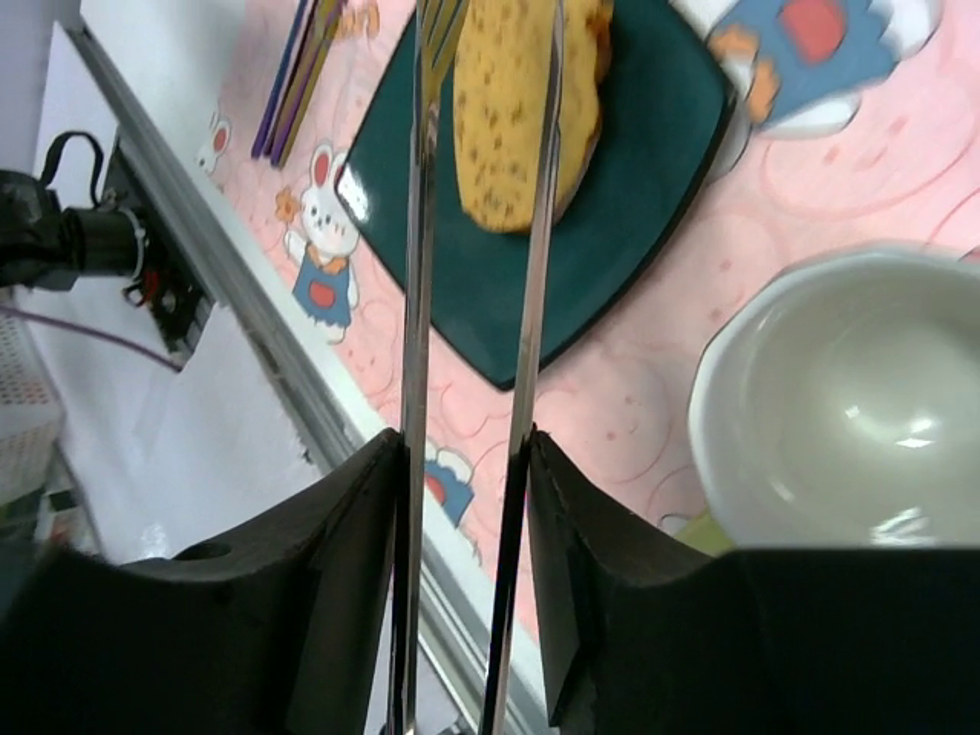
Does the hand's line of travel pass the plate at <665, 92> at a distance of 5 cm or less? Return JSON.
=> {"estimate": false}
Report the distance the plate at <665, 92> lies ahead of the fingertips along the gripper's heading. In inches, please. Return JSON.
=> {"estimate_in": 6.0}
